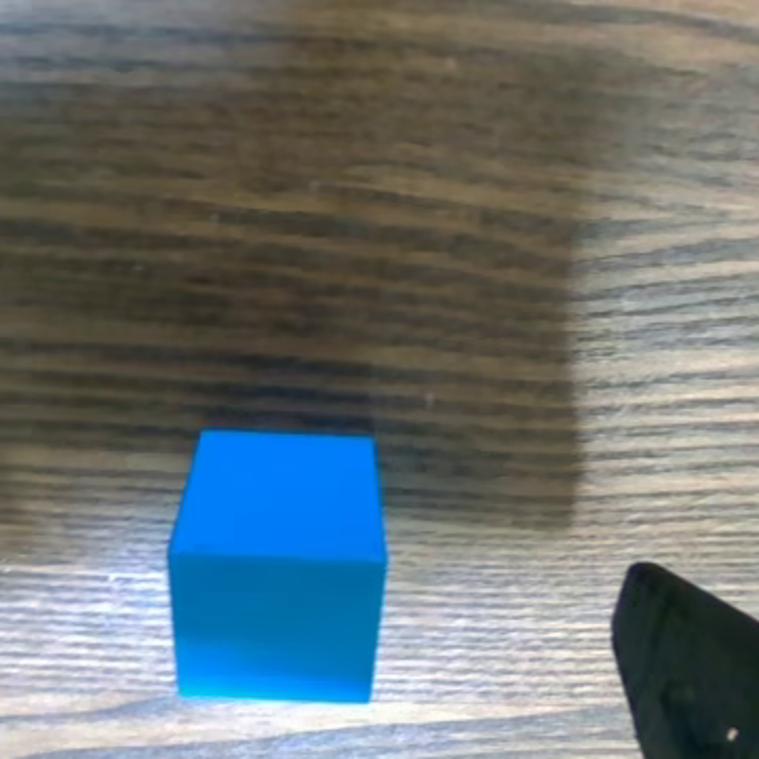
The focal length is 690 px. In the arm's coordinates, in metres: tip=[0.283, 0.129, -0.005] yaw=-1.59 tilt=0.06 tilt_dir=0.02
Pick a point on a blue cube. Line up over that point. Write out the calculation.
Blue cube: pixel (277, 563)
Going straight down, the gripper lands at: (300, 598)
Offset right in the image ≈ -0.003 m
Offset up in the image ≈ 0.018 m
Image right, in the arm's axes = (cos(yaw), sin(yaw)) = (cos(-1.59), sin(-1.59)) = (-0.019, -1.000)
Image up, in the arm's axes = (-sin(yaw), cos(yaw)) = (1.000, -0.019)
Move = offset right × image right + offset up × image up = -0.003 × (-0.019, -1.000) + 0.018 × (1.000, -0.019) = (0.018, 0.003) m
New position = tip + move = (0.283, 0.129) + (0.018, 0.003) = (0.301, 0.132) m
Distance to move = √(0.018² + 0.003²) = 0.018 m
Already lined up (within 0.02 m)? 0.018 < 0.02, so yes
